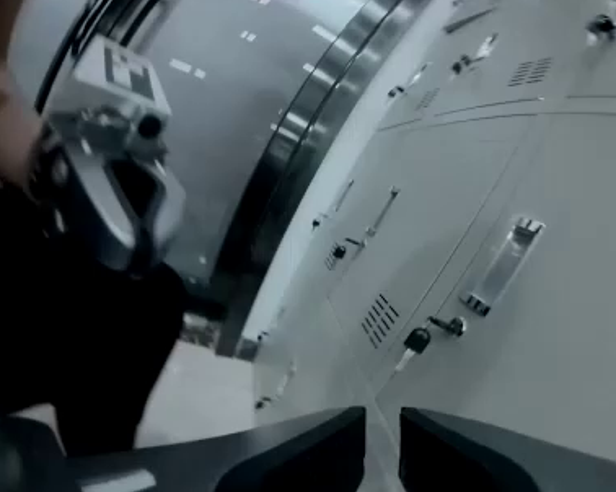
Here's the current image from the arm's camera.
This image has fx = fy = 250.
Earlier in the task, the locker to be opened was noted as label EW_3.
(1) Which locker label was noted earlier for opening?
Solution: EW_3
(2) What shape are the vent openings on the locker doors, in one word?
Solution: Slots
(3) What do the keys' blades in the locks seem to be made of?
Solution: Metal
(4) Depth reading at the spot at pixel (300, 445) in mm?
Solution: 58 millimetres.
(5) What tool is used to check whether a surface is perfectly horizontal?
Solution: A spirit level
(6) How far does the spot at pixel (504, 390) lie from the point of view of this shot in mm?
Solution: 140 millimetres.
(7) Camera-to-upright silver pull handle at (504, 263) range in mm?
Solution: 198 millimetres.
(8) camera distance: the small key lock at (458, 328) less than the spot at pixel (590, 290)?
Solution: No.
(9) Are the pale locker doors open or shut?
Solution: The locker doors appear to be shut.
